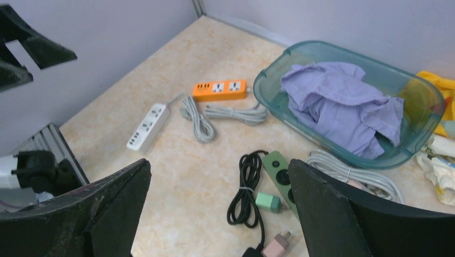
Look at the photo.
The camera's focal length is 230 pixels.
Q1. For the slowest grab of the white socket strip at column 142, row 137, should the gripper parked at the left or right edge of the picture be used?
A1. right

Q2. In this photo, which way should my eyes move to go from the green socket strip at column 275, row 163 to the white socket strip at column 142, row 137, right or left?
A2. left

